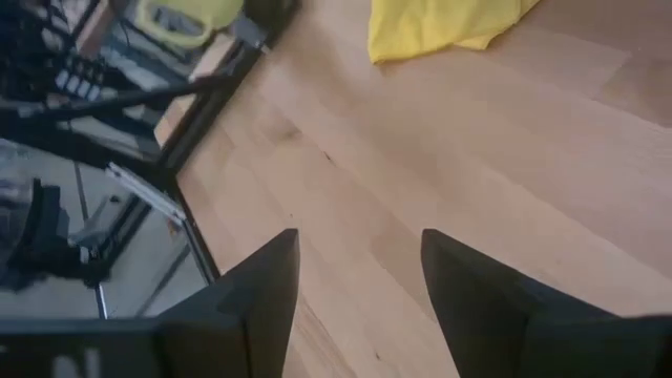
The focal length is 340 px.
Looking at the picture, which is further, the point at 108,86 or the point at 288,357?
the point at 108,86

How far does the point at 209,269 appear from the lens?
503mm

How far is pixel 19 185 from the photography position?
2.16 meters

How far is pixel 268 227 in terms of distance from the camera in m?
0.47

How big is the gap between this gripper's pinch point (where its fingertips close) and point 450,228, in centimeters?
23.7

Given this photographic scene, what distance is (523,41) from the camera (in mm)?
341

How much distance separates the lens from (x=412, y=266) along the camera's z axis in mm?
335

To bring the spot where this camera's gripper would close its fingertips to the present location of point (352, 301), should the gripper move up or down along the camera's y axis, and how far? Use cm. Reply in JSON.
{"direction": "down", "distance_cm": 9.8}

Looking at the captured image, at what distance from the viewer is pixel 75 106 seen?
0.50 m

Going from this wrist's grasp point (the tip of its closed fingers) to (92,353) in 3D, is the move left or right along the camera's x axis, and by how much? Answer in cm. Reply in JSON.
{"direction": "left", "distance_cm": 3.6}

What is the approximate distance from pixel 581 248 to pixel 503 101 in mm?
152

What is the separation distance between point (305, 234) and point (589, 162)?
11.68 inches

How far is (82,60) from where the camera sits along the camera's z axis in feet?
5.14

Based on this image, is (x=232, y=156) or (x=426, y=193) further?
(x=232, y=156)

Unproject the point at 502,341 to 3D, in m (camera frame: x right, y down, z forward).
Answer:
(0.032, 0.030, 0.067)

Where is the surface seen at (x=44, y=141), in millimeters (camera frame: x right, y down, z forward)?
(-428, -71, 497)

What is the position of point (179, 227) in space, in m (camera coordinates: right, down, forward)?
(-0.271, 0.064, 0.586)

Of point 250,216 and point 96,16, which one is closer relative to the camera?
point 250,216

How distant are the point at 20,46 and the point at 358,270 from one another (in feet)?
7.03

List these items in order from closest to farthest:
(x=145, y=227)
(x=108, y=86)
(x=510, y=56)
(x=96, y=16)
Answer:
(x=510, y=56) < (x=145, y=227) < (x=96, y=16) < (x=108, y=86)

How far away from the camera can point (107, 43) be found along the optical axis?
1586 millimetres

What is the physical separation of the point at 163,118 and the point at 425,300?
0.68m

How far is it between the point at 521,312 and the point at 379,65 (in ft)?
1.39

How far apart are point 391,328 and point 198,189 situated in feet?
1.36

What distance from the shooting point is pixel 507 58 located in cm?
34.5

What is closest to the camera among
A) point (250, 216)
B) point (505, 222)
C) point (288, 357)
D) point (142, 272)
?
point (505, 222)

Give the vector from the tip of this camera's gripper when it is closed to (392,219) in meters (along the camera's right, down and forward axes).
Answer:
(0.047, 0.013, 0.254)
